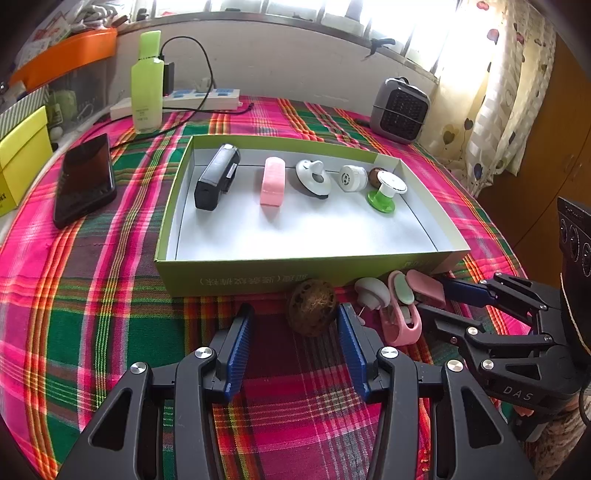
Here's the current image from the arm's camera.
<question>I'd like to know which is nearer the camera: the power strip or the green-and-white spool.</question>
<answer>green-and-white spool</answer>
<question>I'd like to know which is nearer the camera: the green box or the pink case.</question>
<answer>green box</answer>
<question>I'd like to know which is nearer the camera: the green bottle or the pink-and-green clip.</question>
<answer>pink-and-green clip</answer>
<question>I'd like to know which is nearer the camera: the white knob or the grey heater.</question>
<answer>white knob</answer>
